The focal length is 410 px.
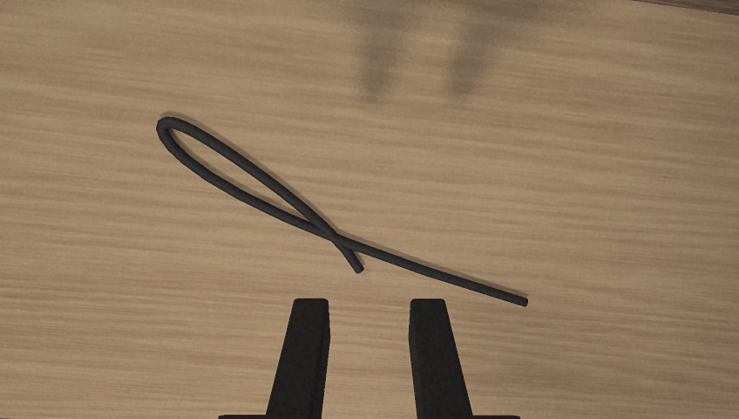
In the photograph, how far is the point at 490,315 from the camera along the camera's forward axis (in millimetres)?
294

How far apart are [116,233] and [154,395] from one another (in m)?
0.15

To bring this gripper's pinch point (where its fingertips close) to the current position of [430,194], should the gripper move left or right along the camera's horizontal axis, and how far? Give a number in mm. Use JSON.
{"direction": "right", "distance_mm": 37}

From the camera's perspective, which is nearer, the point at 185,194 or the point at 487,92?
the point at 487,92

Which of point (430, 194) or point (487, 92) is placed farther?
point (430, 194)

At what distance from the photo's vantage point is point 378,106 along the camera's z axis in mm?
227

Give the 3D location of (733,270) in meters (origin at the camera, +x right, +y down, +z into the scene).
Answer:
(0.247, 0.041, 0.280)

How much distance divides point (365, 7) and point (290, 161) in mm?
92

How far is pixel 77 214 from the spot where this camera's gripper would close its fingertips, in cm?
20.9

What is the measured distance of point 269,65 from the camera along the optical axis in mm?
216

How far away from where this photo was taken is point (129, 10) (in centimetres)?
20.4

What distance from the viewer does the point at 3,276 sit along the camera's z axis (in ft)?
0.89

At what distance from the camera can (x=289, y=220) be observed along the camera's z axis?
0.821 ft

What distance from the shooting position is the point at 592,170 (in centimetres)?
24.6

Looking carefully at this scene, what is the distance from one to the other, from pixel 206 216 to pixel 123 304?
97 millimetres

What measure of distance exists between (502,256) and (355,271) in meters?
0.10

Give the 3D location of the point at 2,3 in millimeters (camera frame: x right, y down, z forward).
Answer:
(-180, -101, 201)

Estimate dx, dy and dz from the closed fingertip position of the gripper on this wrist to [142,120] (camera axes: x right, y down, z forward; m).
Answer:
(-0.126, -0.089, 0.076)

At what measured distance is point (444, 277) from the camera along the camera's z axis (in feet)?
0.89

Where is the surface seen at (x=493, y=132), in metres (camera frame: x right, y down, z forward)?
(0.071, -0.044, 0.234)

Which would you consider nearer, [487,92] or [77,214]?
[487,92]

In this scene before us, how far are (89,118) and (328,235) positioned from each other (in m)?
0.15

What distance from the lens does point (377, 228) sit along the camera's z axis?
10.27 inches

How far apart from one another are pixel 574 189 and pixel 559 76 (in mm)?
70
